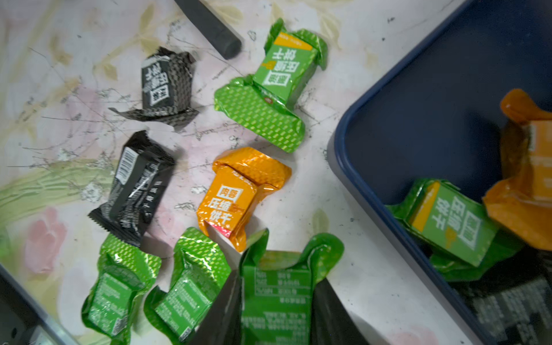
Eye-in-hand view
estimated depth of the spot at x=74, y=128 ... 20 cm
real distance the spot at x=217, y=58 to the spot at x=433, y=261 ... 21 cm
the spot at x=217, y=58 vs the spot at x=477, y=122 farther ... the spot at x=217, y=58
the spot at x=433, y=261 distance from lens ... 12 cm
